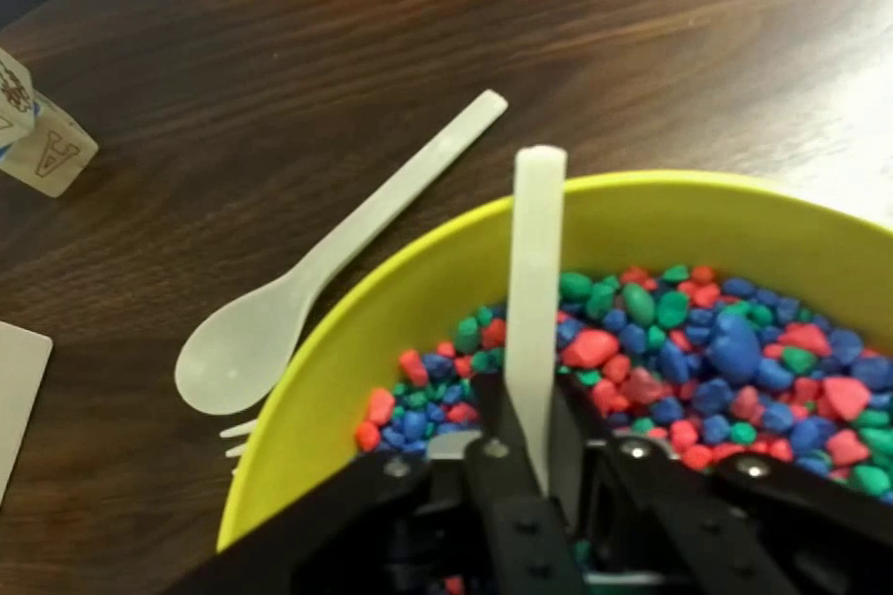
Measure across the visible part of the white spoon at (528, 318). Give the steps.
Actual size ~ 1.1 cm
Edge pixels: (505, 317), (556, 320)
Size in the image = sqrt((556 - 505)**2 + (320 - 317)**2) = 51 px
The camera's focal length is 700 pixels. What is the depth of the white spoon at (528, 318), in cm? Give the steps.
Depth = focal length * actual size / size in the image = 700 * 1.1 / 51 = 15.1 cm
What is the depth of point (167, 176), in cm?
27.6
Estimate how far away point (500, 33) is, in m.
0.245
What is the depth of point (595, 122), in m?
0.226
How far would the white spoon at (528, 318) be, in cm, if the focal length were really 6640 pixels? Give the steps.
Depth = focal length * actual size / size in the image = 6640 * 1.1 / 51 = 143.2 cm
